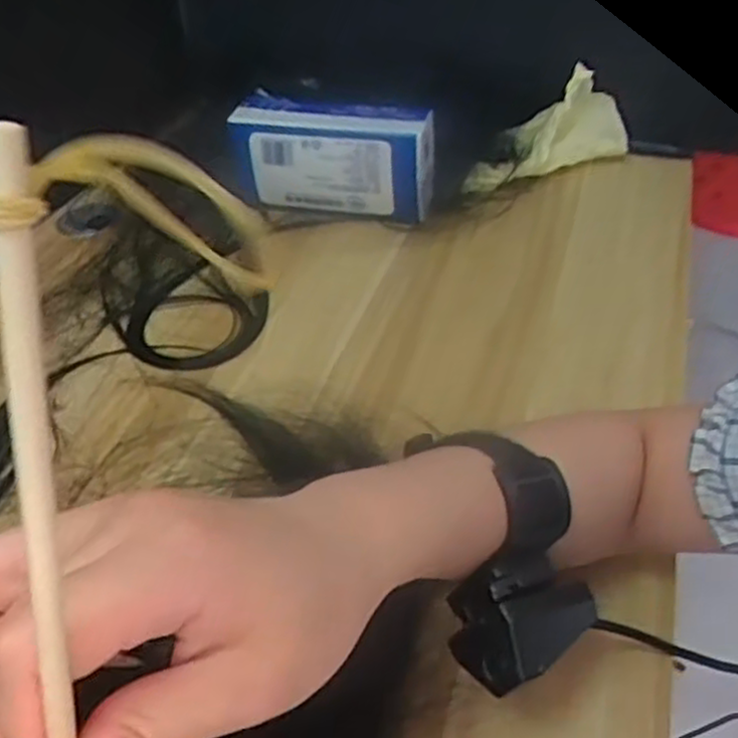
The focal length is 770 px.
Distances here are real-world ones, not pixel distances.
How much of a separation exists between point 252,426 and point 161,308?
0.173 metres

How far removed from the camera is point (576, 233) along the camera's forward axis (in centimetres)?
67.5

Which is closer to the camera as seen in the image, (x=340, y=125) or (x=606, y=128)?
(x=340, y=125)

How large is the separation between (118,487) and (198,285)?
22.2 centimetres

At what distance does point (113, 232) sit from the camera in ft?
2.387

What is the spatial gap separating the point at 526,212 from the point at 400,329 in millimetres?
198

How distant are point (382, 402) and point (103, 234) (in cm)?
35.8

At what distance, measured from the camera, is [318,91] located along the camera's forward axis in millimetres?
911

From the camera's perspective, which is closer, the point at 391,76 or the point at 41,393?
the point at 41,393

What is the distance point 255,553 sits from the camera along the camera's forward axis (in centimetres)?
19.7

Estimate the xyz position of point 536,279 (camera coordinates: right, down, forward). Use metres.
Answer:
(0.139, -0.075, 0.640)

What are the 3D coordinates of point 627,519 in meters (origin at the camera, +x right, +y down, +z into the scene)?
(0.125, 0.072, 0.371)

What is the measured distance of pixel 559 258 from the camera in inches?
25.86

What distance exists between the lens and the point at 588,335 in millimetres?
613

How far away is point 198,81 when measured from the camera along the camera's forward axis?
32.01 inches

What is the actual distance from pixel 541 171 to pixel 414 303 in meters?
0.231

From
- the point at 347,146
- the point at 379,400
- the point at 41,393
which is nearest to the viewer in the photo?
the point at 41,393

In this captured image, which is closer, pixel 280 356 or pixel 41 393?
pixel 41 393

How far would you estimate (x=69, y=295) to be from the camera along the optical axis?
63.9 cm

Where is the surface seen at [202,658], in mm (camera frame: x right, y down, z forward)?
(-42, 72, 193)

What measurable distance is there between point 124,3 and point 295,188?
0.664 ft

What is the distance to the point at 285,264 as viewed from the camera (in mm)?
652

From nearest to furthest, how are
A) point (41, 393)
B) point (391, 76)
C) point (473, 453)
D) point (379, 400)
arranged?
point (41, 393) → point (473, 453) → point (379, 400) → point (391, 76)
